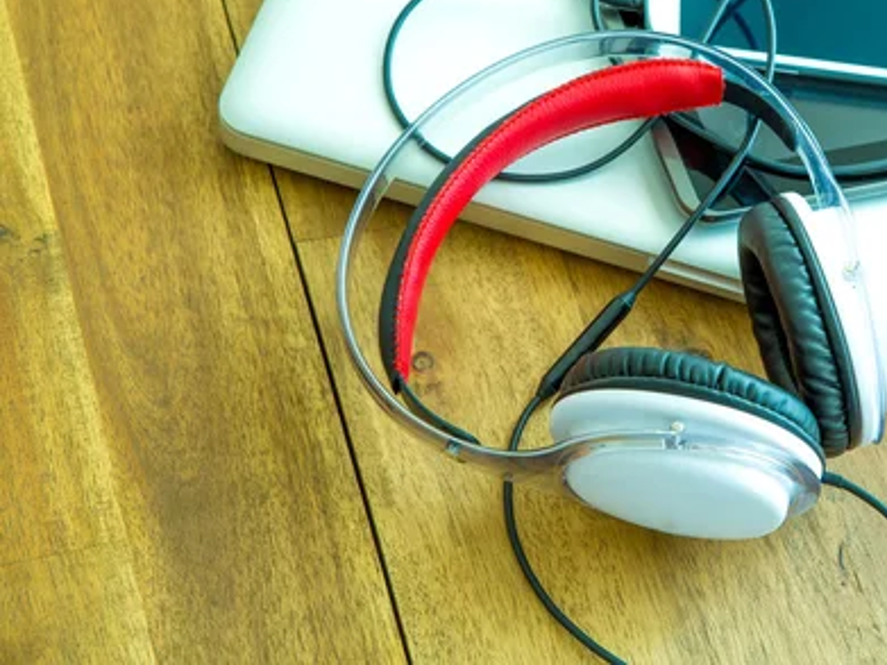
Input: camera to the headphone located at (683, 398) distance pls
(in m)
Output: 0.633 m.
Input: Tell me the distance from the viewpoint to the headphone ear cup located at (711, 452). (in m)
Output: Roughly 0.637 m from the viewpoint.
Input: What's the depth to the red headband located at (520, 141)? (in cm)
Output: Roughly 68.7 cm from the viewpoint.
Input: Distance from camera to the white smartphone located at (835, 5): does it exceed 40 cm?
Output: yes
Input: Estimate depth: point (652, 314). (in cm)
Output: Roughly 74.9 cm.
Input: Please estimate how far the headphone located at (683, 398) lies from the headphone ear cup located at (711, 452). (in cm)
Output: 1.8 cm or so.
